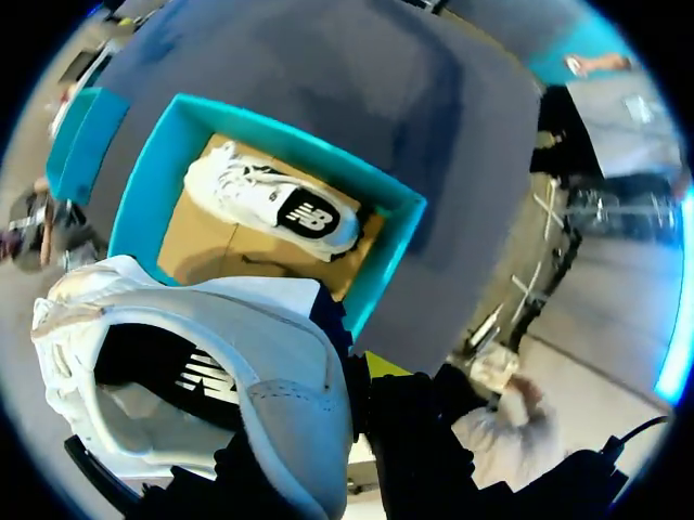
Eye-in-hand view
What is the depth value of the white shoe at (271, 206)? Reply in plain English. Answer: The z-distance from the camera to the white shoe at (271, 206) is 24.0 cm.
depth of the spot at (358, 151)
Reply in plain English. Answer: Measured from the camera, the spot at (358, 151) is 34.6 cm away.
Find out if the spot at (445, 81) is farther than 20 cm from the camera
Answer yes or no. Answer: yes
Is the spot at (278, 115) more remote from the camera than the spot at (254, 139)? Answer yes or no. Answer: yes
Distance of the spot at (420, 294) from the lens? Reply in plain English. Answer: The spot at (420, 294) lies at roughly 37.7 cm from the camera.
What's the distance to the spot at (201, 186) from the camera position? Reply in plain English. Answer: By my estimate, the spot at (201, 186) is 26.7 cm from the camera.
How far is the white shoe at (271, 206) located from the spot at (358, 151)? Reply in plain English. Answer: The white shoe at (271, 206) and the spot at (358, 151) sit about 19.3 cm from each other.
depth of the spot at (440, 204)
Reply in plain English. Answer: The z-distance from the camera to the spot at (440, 204) is 36.1 cm.
